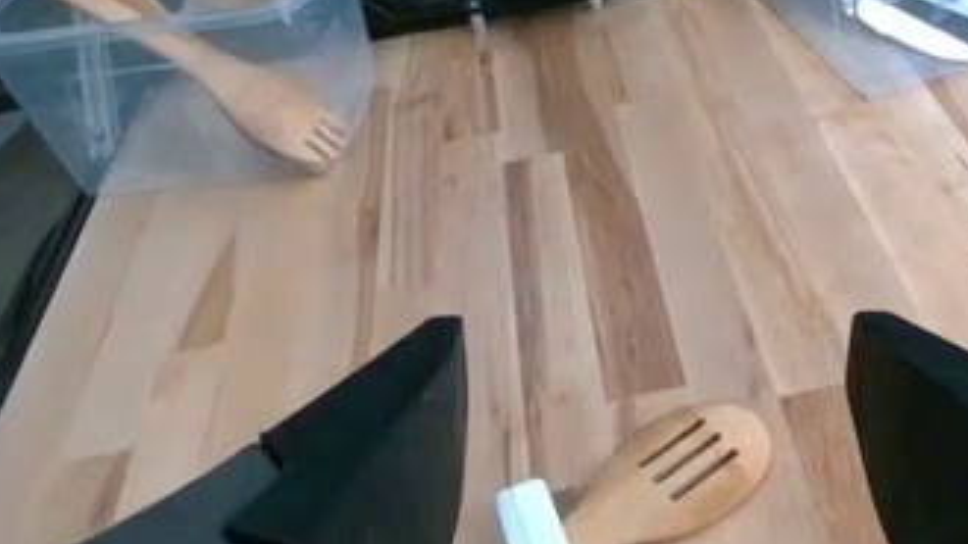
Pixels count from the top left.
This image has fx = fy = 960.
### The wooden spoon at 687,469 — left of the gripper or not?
no

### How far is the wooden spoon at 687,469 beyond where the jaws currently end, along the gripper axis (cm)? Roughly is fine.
about 29 cm

